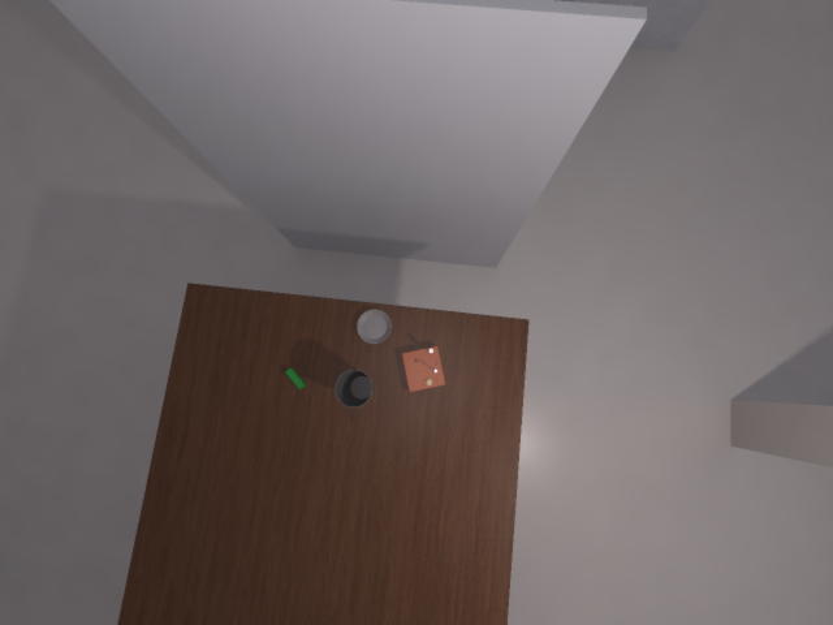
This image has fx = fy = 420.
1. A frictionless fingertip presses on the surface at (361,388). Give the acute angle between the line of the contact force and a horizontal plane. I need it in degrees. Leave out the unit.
90
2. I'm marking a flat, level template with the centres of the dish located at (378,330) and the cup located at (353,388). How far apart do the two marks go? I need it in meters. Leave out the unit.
0.158
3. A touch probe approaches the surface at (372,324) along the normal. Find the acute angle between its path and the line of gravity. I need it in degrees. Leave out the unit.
1
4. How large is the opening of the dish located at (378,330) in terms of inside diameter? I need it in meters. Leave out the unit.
0.087
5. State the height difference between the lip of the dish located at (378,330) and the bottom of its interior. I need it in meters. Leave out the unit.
0.011
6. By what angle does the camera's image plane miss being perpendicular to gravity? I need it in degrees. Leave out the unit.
9
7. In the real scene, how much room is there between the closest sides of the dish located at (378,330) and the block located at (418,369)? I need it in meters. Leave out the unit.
0.056
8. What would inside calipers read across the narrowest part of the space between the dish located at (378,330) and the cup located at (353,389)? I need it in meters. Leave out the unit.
0.081
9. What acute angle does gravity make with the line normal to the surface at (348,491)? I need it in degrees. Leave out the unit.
0
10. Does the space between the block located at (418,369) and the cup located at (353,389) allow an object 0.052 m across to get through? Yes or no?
yes
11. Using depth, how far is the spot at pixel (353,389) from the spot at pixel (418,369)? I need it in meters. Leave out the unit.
0.174
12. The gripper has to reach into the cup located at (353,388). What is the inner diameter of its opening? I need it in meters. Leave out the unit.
0.083
